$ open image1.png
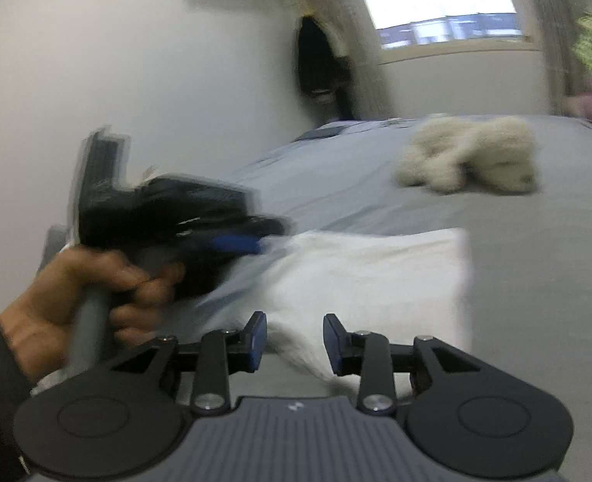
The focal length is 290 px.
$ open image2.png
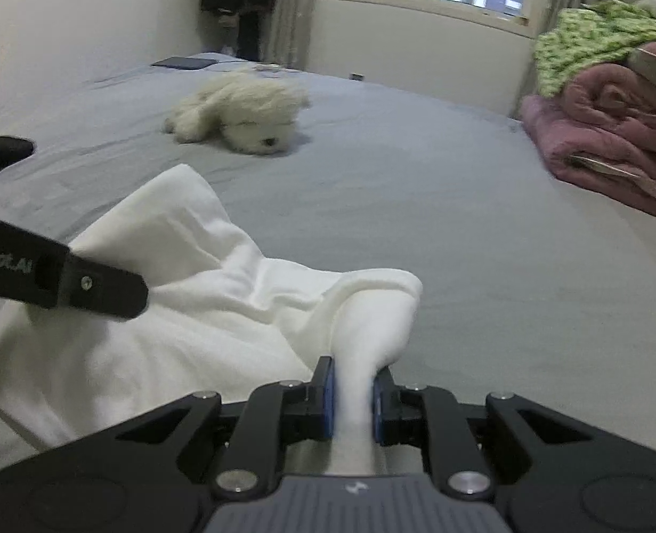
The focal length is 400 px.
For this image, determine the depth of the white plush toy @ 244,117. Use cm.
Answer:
approximately 55.0 cm
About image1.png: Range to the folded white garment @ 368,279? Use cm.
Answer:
approximately 25.1 cm
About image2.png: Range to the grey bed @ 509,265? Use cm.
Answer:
approximately 39.5 cm
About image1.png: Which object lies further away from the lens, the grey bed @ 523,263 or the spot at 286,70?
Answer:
the spot at 286,70
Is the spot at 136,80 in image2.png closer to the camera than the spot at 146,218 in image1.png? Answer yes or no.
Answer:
no
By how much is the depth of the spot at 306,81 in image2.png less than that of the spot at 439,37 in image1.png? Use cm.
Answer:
48.9 cm
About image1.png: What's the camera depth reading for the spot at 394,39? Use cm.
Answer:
approximately 201.0 cm
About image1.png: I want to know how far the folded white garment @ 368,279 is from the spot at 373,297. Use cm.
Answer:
approximately 2.5 cm
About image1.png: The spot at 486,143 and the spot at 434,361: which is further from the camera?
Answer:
the spot at 486,143
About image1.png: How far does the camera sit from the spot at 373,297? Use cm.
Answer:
approximately 23.0 cm
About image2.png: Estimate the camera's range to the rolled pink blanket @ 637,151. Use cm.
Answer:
approximately 62.8 cm
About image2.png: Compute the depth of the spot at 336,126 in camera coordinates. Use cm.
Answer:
approximately 77.8 cm
